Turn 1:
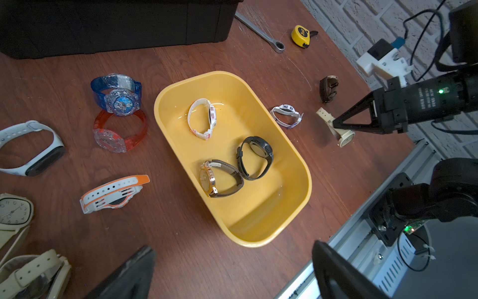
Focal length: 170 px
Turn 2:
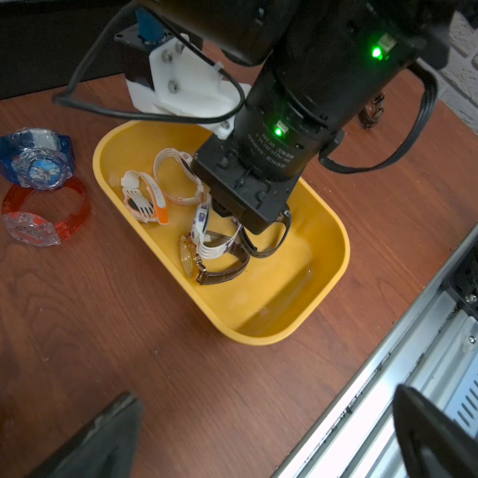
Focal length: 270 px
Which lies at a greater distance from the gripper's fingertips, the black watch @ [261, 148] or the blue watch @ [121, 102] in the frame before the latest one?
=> the blue watch
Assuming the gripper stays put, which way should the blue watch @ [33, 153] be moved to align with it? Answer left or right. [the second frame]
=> right
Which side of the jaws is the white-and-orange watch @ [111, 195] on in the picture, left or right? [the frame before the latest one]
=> left
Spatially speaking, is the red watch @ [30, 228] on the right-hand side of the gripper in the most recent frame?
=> no
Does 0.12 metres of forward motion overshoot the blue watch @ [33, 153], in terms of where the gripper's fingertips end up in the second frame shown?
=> no
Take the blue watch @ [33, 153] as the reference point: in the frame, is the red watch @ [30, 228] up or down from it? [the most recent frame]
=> down
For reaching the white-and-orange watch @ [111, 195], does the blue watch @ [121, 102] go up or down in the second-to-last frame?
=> down
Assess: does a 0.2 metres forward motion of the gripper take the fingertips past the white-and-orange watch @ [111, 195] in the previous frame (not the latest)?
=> yes
